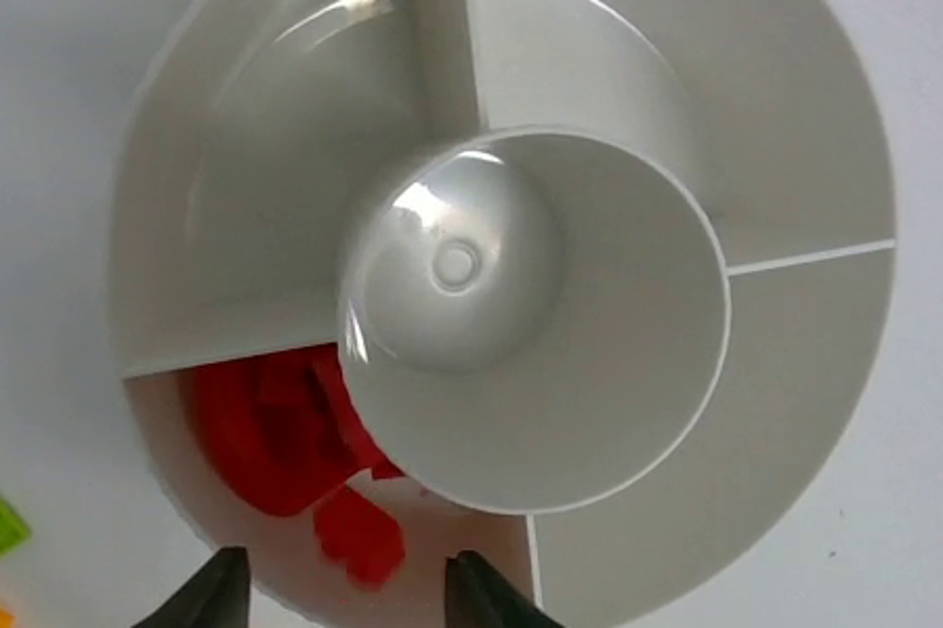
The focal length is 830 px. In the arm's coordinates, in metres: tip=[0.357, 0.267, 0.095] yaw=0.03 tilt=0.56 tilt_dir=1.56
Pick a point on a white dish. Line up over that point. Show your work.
White dish: pixel (767, 116)
Spot straight below the gripper: (343, 459)
Offset right in the picture ~ 0.086 m
Offset up in the picture ~ 0.077 m
Picture right, in the arm's axes = (cos(yaw), sin(yaw)) = (cos(0.03), sin(0.03)) = (1.000, 0.030)
Picture up, in the arm's axes = (-sin(yaw), cos(yaw)) = (-0.030, 1.000)
Move = offset right * picture right + offset up * picture up = 0.086 * (1.000, 0.030) + 0.077 * (-0.030, 1.000) = (0.084, 0.080) m
New position = tip + move = (0.357, 0.267) + (0.084, 0.080) = (0.441, 0.347) m
Distance to move = sqrt(0.084**2 + 0.080**2) = 0.116 m
Already lined up (within 0.02 m)? 0.116 >= 0.02, so no
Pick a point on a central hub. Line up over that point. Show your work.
Central hub: pixel (536, 316)
Spot straight below the gripper: (343, 459)
Offset right in the picture ~ 0.053 m
Offset up in the picture ~ 0.031 m
Picture right, in the arm's axes = (cos(yaw), sin(yaw)) = (cos(0.03), sin(0.03)) = (1.000, 0.030)
Picture up, in the arm's axes = (-sin(yaw), cos(yaw)) = (-0.030, 1.000)
Move = offset right * picture right + offset up * picture up = 0.053 * (1.000, 0.030) + 0.031 * (-0.030, 1.000) = (0.052, 0.033) m
New position = tip + move = (0.357, 0.267) + (0.052, 0.033) = (0.409, 0.300) m
Distance to move = sqrt(0.052**2 + 0.033**2) = 0.062 m
Already lined up (within 0.02 m)? 0.062 >= 0.02, so no
